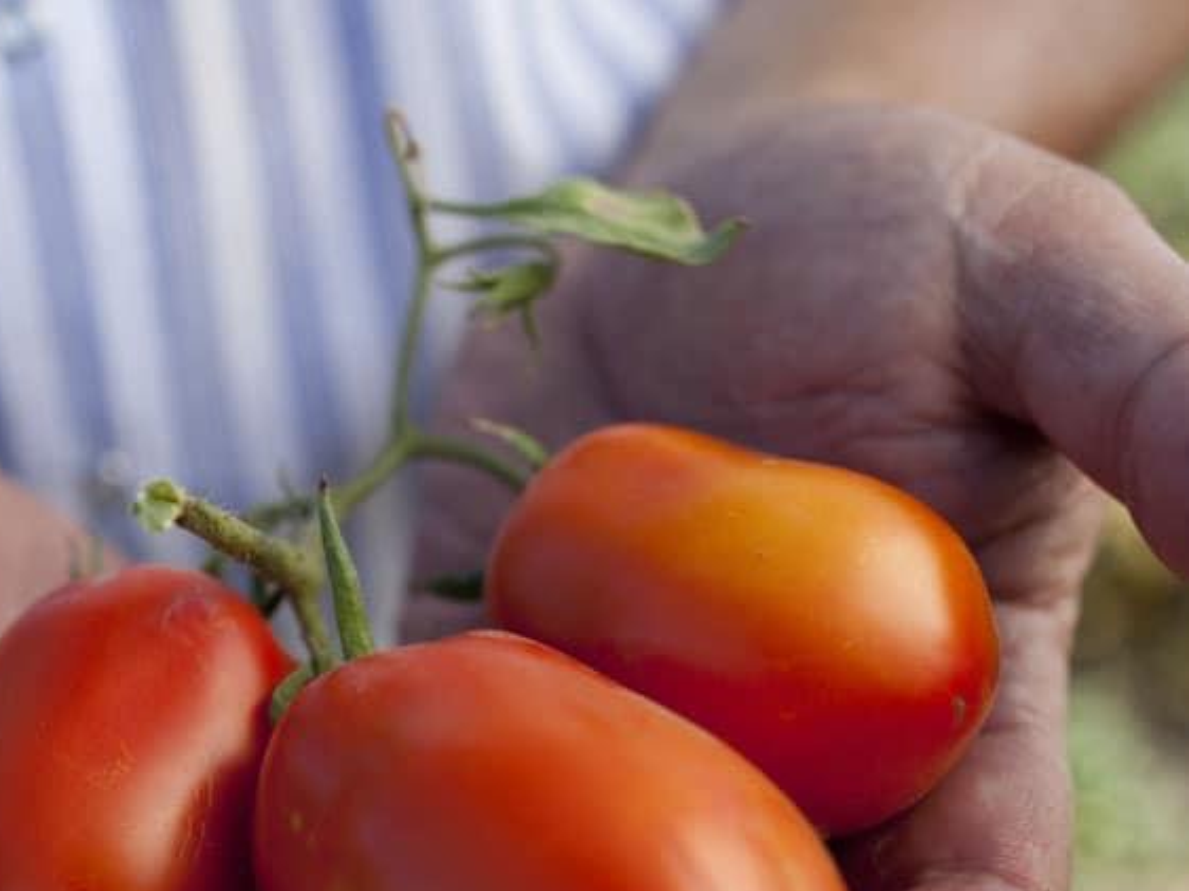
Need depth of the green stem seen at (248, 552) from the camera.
That's 35.6 cm.
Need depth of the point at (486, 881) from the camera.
That's 30.4 cm.
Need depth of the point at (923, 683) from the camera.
That's 33.9 cm.
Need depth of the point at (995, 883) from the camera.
That's 33.4 cm.
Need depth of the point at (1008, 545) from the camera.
That's 38.9 cm.
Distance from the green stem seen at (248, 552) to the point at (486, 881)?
About 6.8 cm apart.
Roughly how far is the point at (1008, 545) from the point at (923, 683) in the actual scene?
It's about 5.6 cm.
